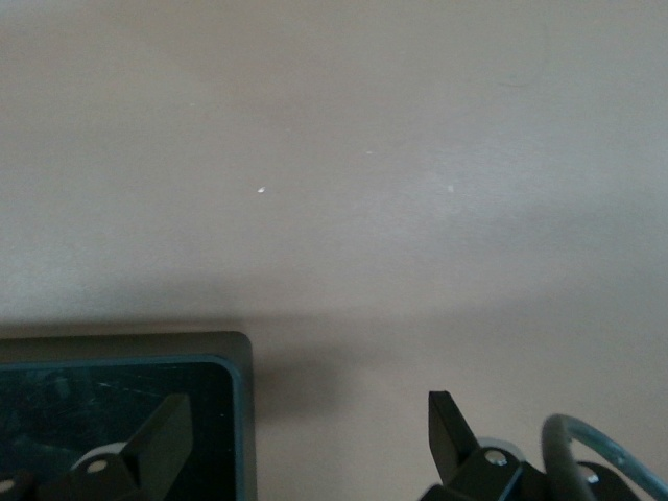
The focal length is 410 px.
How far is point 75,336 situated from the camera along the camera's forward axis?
27.8 cm

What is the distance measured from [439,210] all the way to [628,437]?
22.7 cm

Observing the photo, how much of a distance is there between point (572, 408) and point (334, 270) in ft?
0.68

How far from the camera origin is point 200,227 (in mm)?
284

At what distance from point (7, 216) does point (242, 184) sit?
0.532ft

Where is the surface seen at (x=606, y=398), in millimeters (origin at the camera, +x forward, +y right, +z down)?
(304, 205, 111)

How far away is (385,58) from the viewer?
0.955 feet

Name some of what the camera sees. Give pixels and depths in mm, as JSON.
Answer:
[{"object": "box wall", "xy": [242, 419], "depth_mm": 192}]

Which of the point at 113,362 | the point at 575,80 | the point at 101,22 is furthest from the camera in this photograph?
the point at 575,80

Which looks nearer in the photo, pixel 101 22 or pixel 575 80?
pixel 101 22

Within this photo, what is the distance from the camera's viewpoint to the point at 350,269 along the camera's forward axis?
0.29 meters

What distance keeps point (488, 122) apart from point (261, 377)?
24.9 centimetres

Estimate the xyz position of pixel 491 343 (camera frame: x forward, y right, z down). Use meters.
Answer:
(0.298, 0.114, 0.068)

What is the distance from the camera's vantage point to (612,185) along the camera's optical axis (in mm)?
303

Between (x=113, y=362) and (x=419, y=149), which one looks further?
(x=419, y=149)

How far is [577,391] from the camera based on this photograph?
0.30 m

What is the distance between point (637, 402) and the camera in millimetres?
305

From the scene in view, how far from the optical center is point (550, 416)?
297 mm
